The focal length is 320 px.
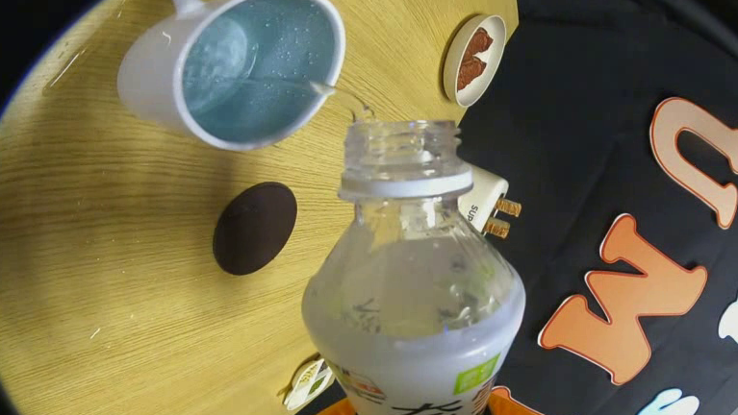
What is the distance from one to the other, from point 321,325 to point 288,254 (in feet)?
1.058

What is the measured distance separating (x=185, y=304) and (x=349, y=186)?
0.968ft

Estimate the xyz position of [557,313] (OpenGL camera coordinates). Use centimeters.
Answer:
(37.9, -23.7, -51.9)

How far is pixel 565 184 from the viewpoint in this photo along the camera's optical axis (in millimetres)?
555

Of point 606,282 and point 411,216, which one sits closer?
point 411,216

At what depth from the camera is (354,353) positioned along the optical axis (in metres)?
0.065

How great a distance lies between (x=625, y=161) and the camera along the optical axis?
502 millimetres

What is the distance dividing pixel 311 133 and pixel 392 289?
0.286m

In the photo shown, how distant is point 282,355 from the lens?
1.553 ft

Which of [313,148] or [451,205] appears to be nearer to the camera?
[451,205]

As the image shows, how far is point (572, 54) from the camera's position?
0.578 m

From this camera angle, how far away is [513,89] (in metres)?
0.629

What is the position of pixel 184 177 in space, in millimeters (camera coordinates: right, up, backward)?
(-152, 36, -227)

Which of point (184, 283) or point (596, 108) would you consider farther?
point (596, 108)

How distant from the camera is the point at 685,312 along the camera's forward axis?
0.384 meters

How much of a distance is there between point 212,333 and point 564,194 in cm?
66.4

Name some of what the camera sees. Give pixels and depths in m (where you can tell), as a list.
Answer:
- white cup (236, 68)
- table (91, 308)
- bottle (414, 327): 0.063 m
- dark round coaster (256, 228): 0.312 m
- small dish (474, 59): 0.439 m

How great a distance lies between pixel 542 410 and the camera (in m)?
0.490
